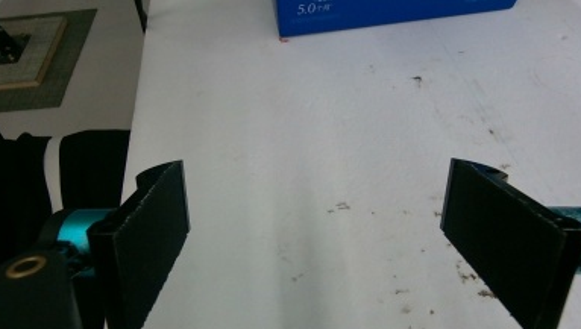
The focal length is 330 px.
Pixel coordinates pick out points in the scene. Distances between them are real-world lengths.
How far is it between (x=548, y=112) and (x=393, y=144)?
0.429ft

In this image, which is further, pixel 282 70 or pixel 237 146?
pixel 282 70

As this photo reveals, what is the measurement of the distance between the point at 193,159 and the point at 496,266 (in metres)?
0.221

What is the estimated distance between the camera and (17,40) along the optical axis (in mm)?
1415

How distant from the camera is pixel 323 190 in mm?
242

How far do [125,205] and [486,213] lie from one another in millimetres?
87

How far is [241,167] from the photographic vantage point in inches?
10.00

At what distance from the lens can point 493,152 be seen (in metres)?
0.253

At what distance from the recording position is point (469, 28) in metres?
0.327

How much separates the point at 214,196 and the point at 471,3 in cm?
31.0

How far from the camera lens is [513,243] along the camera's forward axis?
0.075m

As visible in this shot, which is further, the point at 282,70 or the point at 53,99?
the point at 53,99

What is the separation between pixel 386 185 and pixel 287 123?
93 mm

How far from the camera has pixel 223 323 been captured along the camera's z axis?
0.198 m

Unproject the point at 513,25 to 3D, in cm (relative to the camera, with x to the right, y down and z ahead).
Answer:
(22.0, -13.8, 32.7)

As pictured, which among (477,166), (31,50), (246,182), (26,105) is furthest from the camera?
(31,50)

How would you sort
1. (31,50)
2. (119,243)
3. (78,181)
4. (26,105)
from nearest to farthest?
(119,243) < (78,181) < (26,105) < (31,50)

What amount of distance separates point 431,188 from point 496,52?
6.56 inches

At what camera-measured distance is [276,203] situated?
23.7cm

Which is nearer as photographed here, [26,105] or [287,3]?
[287,3]

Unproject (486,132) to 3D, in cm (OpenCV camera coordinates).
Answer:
(15.4, -2.5, 26.2)

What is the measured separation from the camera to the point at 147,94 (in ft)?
0.981

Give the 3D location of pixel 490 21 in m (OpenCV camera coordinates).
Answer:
(0.200, -0.143, 0.331)
